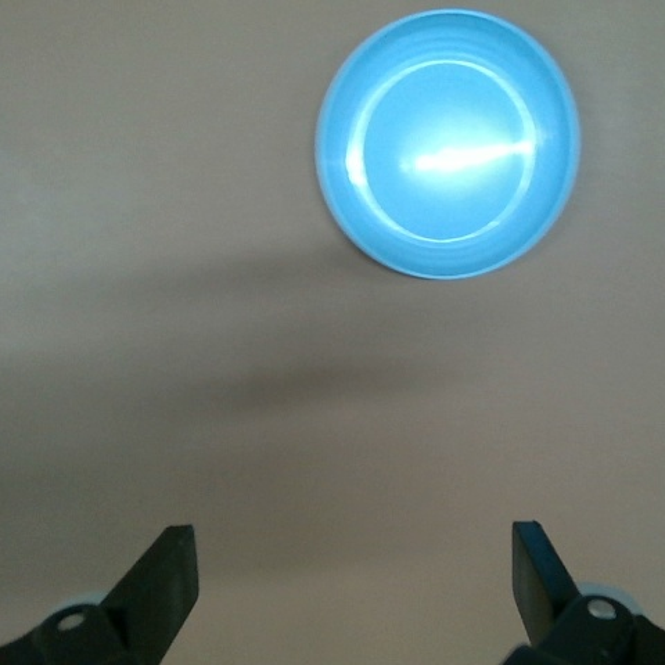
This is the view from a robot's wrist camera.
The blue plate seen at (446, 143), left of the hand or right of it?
Going by the photo, right.
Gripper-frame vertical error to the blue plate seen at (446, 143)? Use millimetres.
It's 180 mm up in the gripper's frame.
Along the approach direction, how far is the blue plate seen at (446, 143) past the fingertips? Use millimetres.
282 mm.
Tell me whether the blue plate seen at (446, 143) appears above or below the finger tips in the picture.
In the picture, the blue plate seen at (446, 143) is above the finger tips.
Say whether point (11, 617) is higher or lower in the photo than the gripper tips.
Point (11, 617) is lower in the photo.
